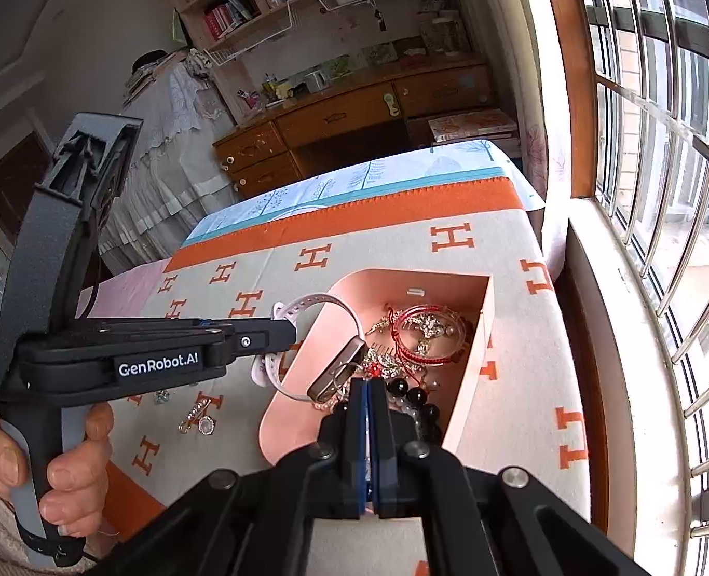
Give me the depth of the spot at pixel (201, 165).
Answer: 52.0 in.
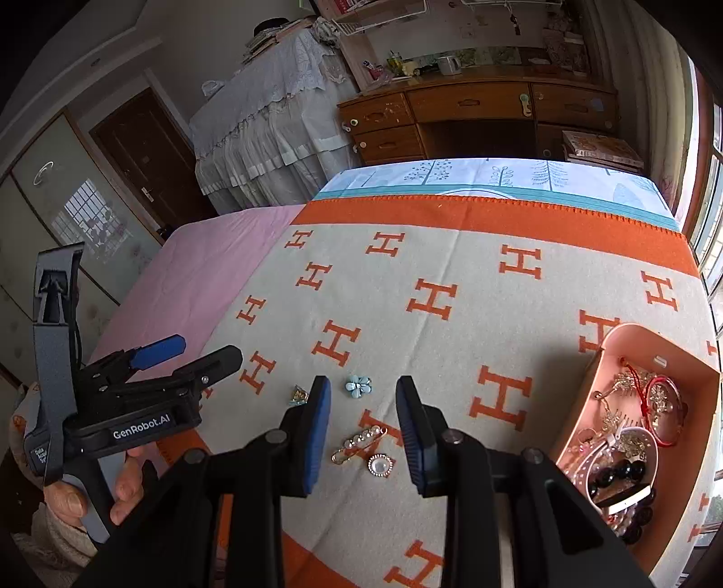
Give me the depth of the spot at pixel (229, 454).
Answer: 2.8 in.
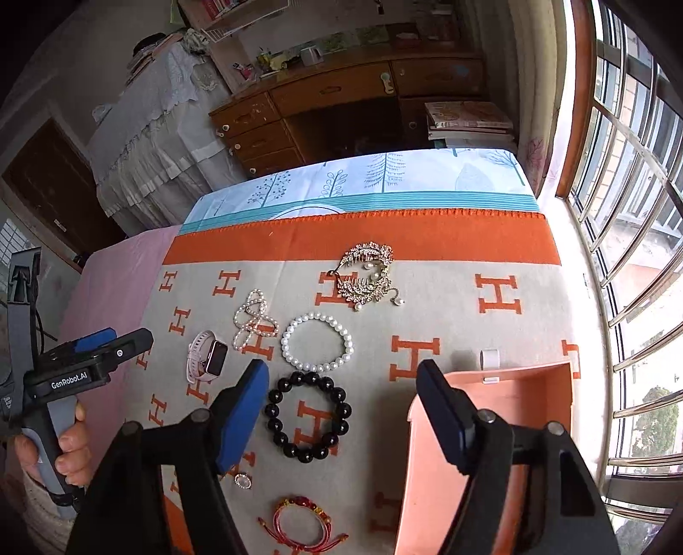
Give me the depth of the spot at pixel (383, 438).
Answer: 8.0 in.
